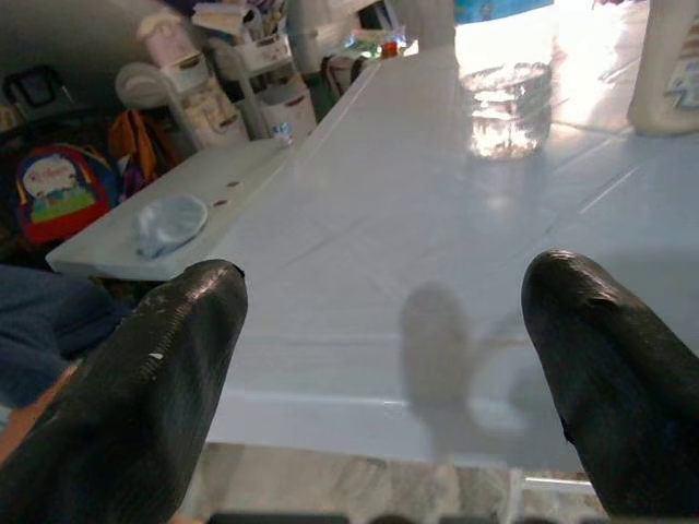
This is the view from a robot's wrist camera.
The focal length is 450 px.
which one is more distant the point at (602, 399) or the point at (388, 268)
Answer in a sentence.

Of the point at (602, 399) and the point at (388, 268), the one farther from the camera is the point at (388, 268).

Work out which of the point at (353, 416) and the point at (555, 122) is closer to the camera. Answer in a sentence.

Depth-wise, of the point at (353, 416) and the point at (555, 122), the nearer is the point at (353, 416).

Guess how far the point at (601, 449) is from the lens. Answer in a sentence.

The point at (601, 449) is at a depth of 0.072 m.

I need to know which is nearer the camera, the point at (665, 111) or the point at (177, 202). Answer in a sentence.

Of the point at (665, 111) and the point at (177, 202), the lower depth value goes to the point at (665, 111).

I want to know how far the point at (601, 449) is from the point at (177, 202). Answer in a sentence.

The segment joining the point at (601, 449) and the point at (177, 202) has a length of 1.107 m.

